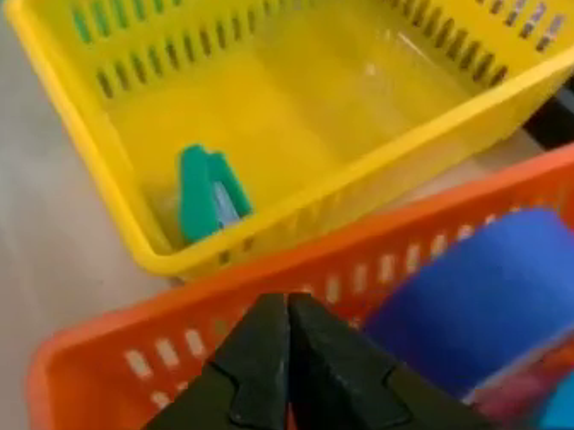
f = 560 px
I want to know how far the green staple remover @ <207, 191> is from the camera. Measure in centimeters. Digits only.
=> 17.6
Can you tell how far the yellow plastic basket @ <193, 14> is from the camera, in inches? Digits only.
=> 8.0
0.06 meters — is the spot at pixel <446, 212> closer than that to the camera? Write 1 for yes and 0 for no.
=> 0
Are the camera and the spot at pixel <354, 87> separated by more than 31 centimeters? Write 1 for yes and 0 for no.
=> 0
